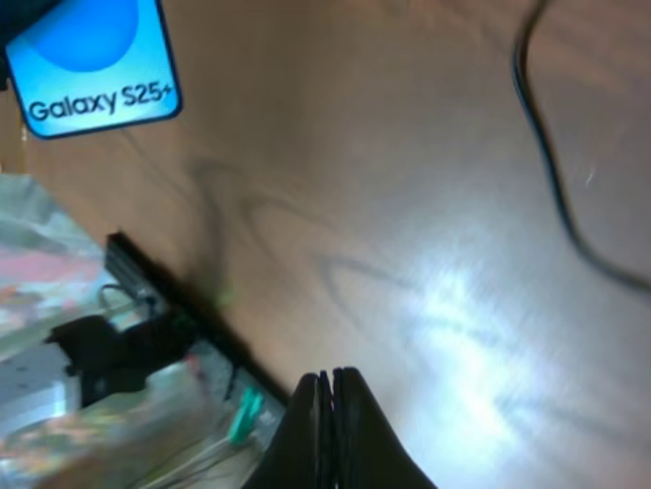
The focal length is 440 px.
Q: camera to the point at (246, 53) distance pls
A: 42.4 cm.
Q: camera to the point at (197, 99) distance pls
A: 48.1 cm.
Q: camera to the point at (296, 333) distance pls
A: 46.0 cm.
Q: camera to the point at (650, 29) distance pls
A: 24.1 cm.
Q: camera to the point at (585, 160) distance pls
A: 27.2 cm.
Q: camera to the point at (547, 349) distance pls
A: 30.9 cm.
